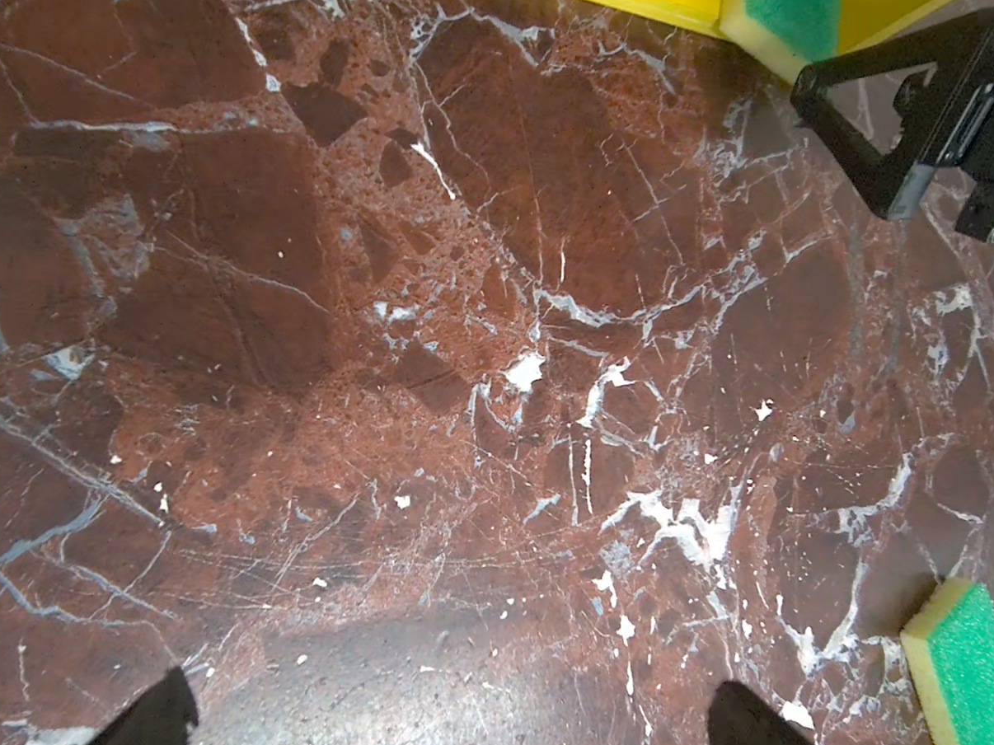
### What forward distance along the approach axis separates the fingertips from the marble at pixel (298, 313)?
5 inches or so.

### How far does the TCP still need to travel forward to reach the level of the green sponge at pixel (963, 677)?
Roughly 7 inches ahead of the tips.

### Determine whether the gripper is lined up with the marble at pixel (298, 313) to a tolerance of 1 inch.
No.

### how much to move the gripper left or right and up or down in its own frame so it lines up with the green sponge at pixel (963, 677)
Move 13 inches right and 8 inches down.

